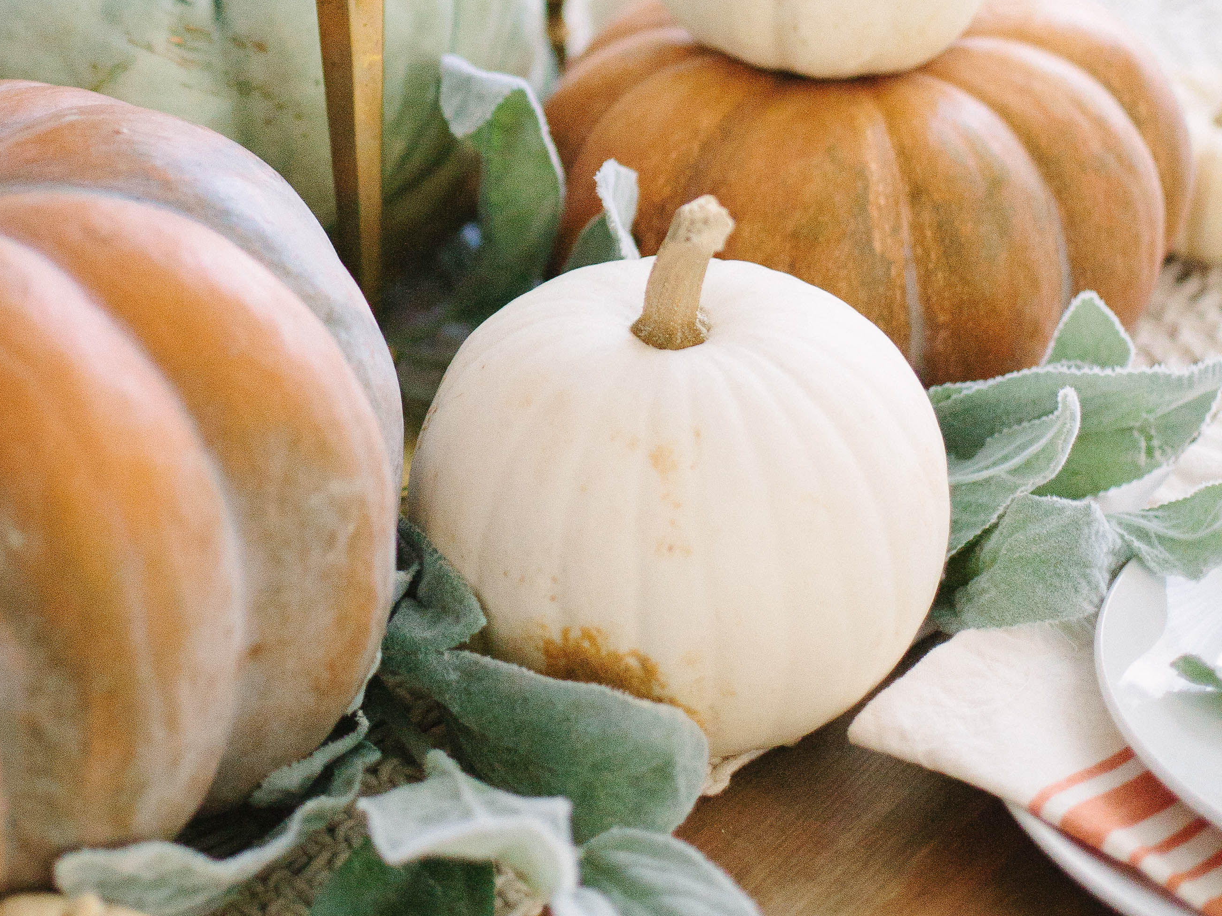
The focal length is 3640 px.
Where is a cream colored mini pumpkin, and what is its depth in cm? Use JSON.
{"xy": [689, 488], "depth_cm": 105.3}
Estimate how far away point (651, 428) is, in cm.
105.9
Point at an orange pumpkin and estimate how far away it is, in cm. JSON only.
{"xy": [906, 168], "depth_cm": 119.6}
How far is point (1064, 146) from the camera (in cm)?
121.5
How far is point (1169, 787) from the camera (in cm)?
104.0
